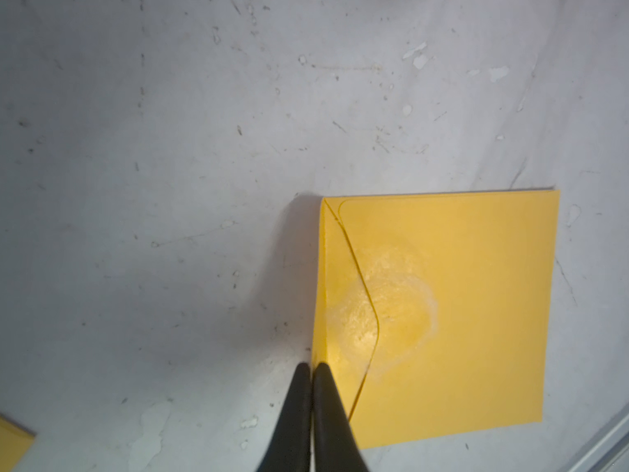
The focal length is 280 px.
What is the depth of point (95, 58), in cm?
9.4
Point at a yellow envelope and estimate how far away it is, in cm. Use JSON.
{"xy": [435, 272], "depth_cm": 12.3}
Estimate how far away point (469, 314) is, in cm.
12.8
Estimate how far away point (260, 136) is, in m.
0.106
